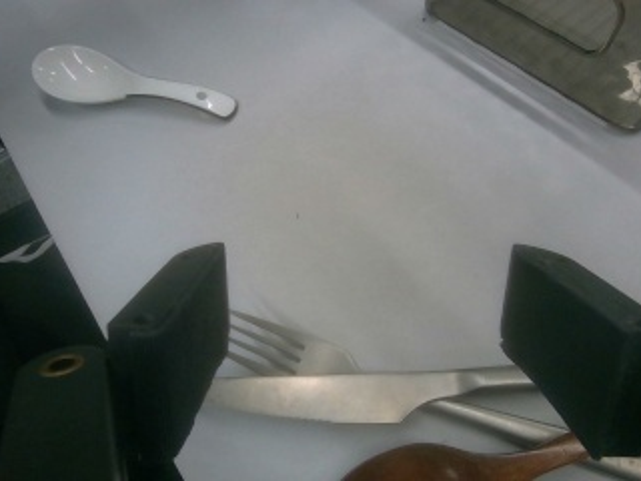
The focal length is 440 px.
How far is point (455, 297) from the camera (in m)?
0.20
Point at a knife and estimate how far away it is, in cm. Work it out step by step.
Location: (345, 397)
Opposite edges: (369, 376), (371, 422)
Span in pixels = √((371 − 369)² + (422 − 376)²) = 46 px
True span ≈ 1.8 cm
Depth = focal length × true span / span in pixels = 440 × 1.8 / 46 = 17.2 cm
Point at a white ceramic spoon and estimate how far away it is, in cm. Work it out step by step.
Location: (77, 75)
Opposite edges: (32, 67), (224, 95)
Span in pixels = √((224 − 32)² + (95 − 67)²) = 194 px
True span ≈ 12.6 cm
Depth = focal length × true span / span in pixels = 440 × 12.6 / 194 = 28.6 cm
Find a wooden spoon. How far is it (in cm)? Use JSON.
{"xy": [415, 461], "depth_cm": 15.6}
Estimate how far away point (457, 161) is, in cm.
23.1
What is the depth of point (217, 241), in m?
0.23
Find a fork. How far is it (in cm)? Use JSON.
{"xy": [293, 353], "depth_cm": 19.0}
